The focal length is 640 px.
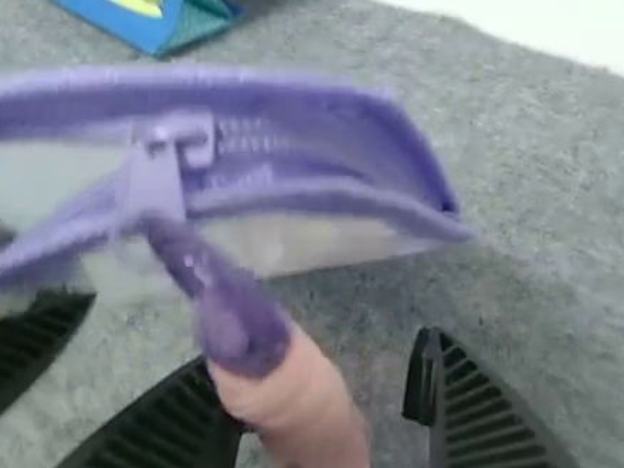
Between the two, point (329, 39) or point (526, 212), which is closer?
point (526, 212)

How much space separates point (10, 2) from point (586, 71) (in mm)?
435

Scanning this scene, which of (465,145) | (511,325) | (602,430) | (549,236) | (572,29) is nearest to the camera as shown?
(602,430)

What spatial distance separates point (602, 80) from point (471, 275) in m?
0.183

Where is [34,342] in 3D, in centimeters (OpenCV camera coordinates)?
(-5.1, 2.0, 11.8)

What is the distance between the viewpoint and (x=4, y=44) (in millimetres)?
466

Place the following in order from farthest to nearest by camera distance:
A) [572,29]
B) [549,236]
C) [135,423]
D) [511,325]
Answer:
1. [572,29]
2. [549,236]
3. [511,325]
4. [135,423]

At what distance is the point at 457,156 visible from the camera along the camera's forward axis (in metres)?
0.352

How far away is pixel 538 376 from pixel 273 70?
0.261m

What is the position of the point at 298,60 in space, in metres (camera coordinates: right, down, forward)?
(-0.009, -0.117, 0.427)

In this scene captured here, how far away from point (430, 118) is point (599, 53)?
12.0 centimetres

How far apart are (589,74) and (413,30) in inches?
4.74

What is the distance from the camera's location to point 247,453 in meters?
0.244

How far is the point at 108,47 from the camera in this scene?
1.491 feet

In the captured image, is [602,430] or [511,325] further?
[511,325]

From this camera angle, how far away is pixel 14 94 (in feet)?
0.320

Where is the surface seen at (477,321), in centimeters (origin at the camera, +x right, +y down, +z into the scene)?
(7.2, 3.8, 27.8)

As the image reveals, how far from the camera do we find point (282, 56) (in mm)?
433

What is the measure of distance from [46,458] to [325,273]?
0.138 m

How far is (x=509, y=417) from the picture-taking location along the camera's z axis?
0.333ft

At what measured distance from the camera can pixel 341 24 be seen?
0.454m

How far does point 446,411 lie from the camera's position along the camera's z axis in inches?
4.14

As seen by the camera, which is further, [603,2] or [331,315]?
[603,2]
